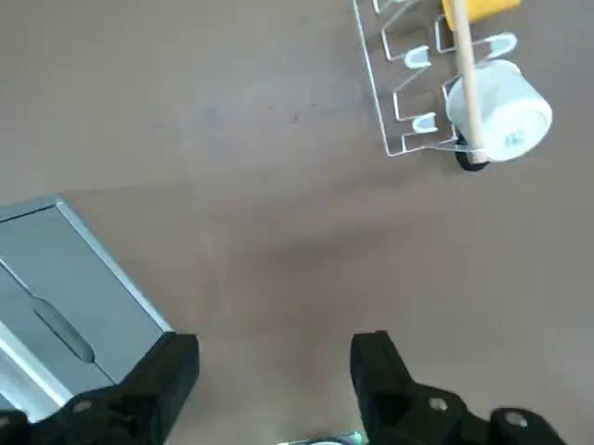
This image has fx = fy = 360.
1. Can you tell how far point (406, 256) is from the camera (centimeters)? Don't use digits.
Sixty centimetres.
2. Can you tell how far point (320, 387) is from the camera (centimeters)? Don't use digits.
Sixty-seven centimetres.
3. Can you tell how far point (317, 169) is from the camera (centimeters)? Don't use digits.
Fifty-six centimetres.
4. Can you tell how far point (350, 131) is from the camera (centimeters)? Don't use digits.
Fifty-five centimetres.
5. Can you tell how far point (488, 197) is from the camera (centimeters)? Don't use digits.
Fifty-seven centimetres.
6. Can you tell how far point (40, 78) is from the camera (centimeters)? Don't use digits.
Fifty-two centimetres.
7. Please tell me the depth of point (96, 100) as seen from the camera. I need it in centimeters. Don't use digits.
Fifty-three centimetres.
